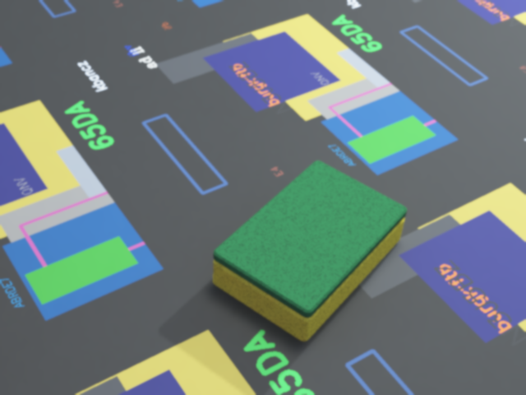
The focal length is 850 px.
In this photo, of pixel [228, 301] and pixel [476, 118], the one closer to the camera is pixel [228, 301].
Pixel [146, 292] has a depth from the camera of 438 millimeters.
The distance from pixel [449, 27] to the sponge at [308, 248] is 278 millimeters.
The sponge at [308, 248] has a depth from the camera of 431 millimeters.
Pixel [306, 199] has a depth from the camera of 457 millimeters.
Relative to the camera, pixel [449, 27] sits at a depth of 633 millimeters.
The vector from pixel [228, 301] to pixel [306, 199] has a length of 70 millimeters.
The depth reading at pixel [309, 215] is 449 millimeters.
